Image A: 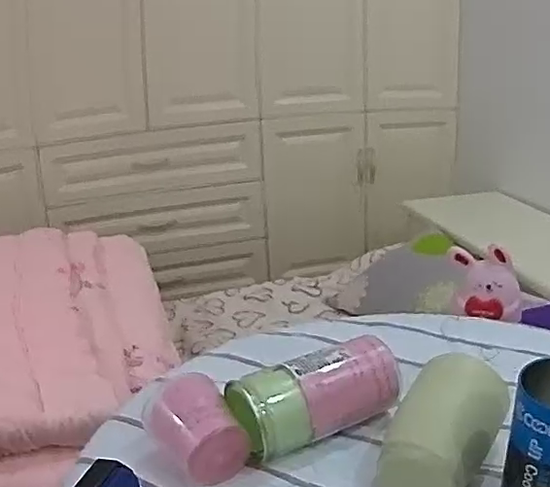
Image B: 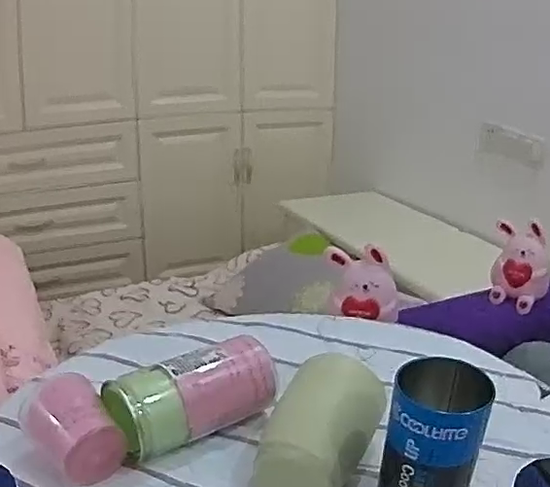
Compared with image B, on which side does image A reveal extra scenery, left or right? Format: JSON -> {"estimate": "left"}
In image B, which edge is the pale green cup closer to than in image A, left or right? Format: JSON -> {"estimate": "left"}
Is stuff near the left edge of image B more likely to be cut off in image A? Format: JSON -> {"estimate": "no"}
